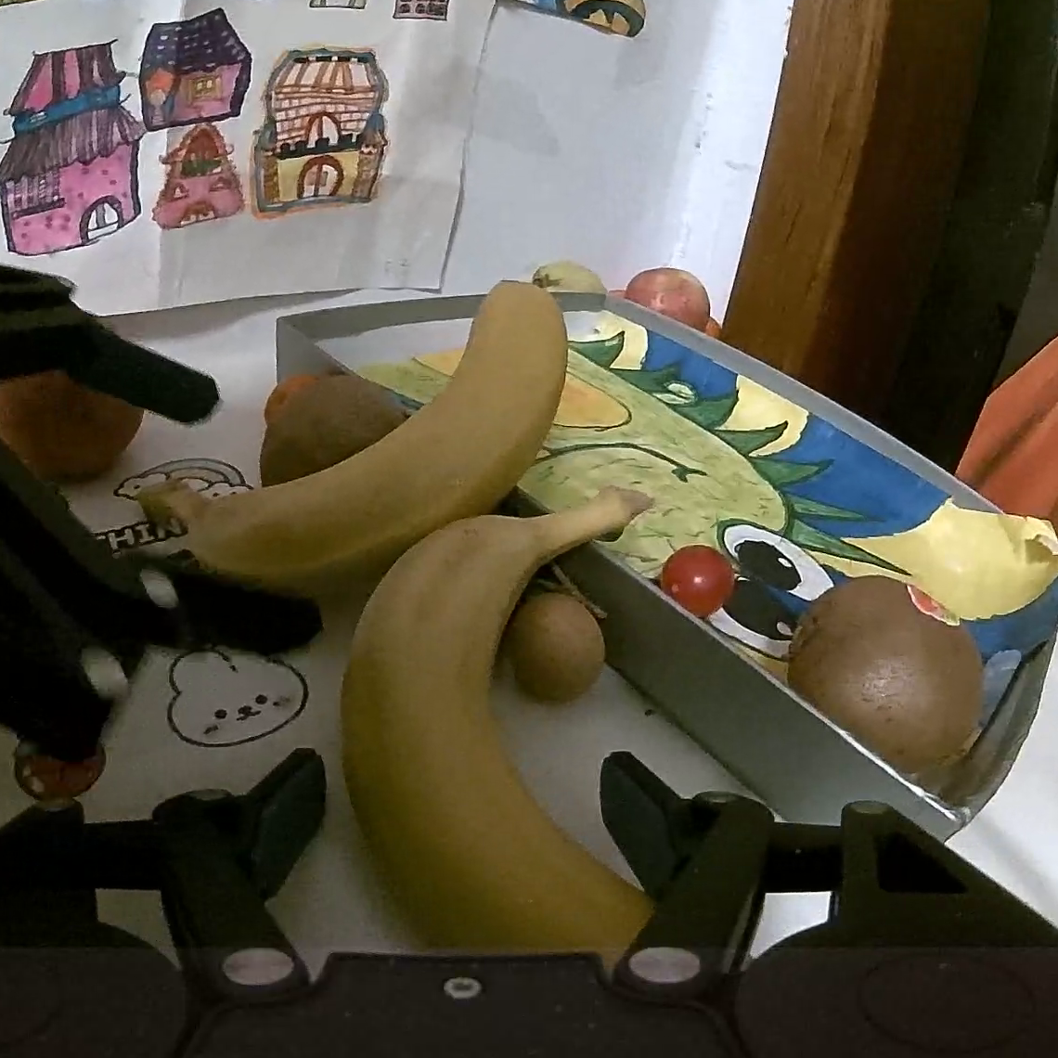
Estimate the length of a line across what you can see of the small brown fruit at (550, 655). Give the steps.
True span ≈ 3.0 cm
Endpoints: (530, 696), (579, 598)
Span in the image = √((579 - 530)² + (696 - 598)²) = 110 px
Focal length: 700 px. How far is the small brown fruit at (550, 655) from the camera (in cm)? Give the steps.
Depth = focal length · true span / span in the image = 700 · 3.0 / 110 = 19.1 cm
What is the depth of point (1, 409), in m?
0.22
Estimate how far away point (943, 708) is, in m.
0.15
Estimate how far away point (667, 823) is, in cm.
10.0
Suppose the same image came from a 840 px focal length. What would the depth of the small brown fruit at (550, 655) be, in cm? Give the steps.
Depth = focal length · true span / span in the image = 840 · 3.0 / 110 = 22.9 cm
